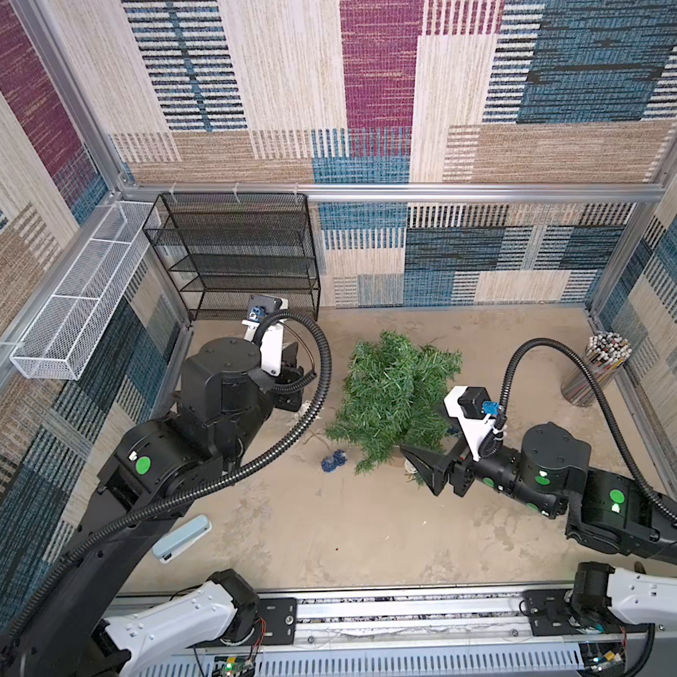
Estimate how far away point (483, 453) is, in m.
0.527
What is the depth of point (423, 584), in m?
0.797
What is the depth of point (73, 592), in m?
0.365
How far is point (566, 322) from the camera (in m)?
1.217
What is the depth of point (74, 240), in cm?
81.6
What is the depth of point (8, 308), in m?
0.673
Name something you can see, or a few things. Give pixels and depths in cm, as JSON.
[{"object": "black wire shelf rack", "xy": [228, 256], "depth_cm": 113.1}, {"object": "white wire mesh basket", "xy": [57, 346], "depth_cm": 70.9}, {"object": "aluminium base rail", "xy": [329, 634], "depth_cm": 73.9}]
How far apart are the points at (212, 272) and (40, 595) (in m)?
0.920
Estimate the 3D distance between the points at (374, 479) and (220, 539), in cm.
32.4
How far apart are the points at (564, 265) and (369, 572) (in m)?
0.918
